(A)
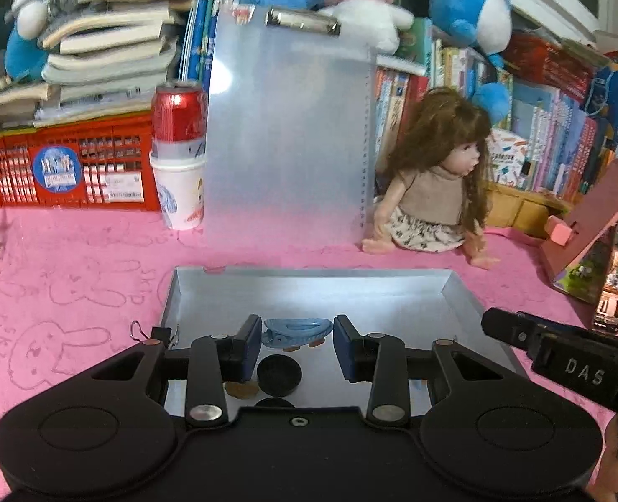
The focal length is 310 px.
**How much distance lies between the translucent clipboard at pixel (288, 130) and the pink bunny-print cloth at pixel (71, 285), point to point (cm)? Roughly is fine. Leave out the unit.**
32

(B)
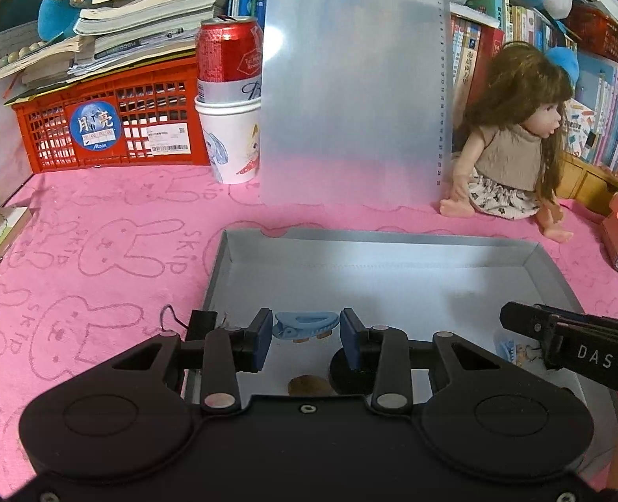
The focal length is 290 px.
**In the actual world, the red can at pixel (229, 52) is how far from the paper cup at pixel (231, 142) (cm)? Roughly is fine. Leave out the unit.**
10

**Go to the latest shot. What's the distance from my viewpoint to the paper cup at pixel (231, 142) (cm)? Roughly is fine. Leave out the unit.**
28

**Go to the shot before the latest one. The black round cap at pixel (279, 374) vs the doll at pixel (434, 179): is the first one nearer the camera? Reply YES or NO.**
YES.

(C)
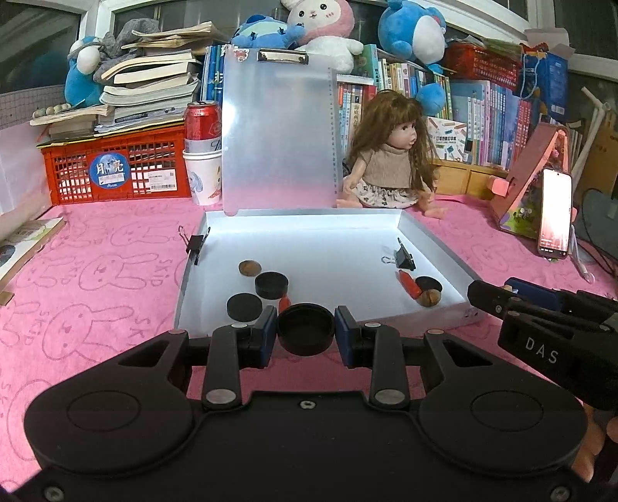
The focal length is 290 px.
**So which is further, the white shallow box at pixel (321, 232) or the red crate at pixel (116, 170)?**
red crate

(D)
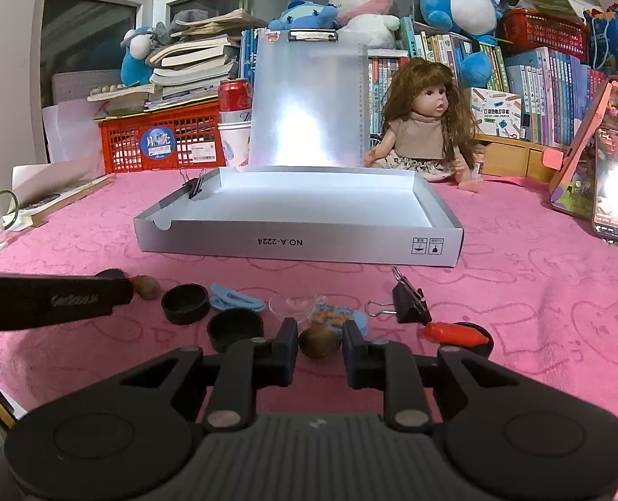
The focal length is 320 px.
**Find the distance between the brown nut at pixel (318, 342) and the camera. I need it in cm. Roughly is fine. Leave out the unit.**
14

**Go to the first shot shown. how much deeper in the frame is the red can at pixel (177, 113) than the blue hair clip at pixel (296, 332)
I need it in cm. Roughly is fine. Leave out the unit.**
13

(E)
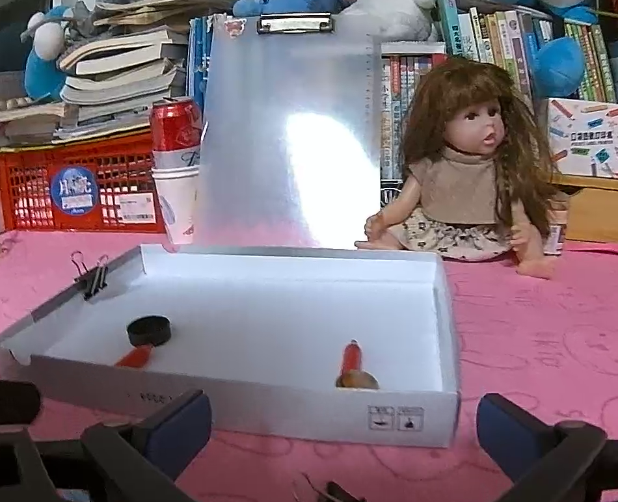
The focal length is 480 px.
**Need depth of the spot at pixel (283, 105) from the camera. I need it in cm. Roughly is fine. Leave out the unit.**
59

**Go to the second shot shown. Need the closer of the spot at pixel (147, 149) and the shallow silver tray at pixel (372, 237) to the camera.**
shallow silver tray at pixel (372, 237)

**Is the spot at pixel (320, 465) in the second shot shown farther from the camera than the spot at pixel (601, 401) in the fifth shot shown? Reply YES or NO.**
NO.

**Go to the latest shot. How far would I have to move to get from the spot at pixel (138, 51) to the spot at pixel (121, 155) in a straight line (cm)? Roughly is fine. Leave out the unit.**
15

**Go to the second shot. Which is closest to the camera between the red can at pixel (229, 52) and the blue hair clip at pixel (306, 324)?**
blue hair clip

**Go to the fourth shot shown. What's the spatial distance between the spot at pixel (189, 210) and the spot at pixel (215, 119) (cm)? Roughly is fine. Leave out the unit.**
33

